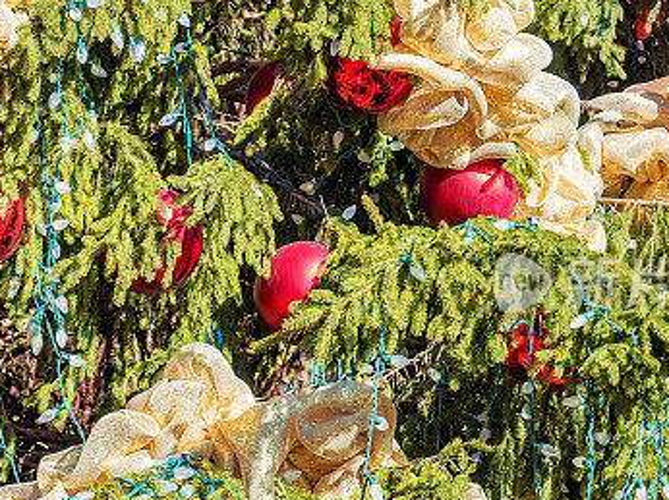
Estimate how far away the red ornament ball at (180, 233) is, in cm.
216.8
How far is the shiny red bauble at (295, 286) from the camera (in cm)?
220.5
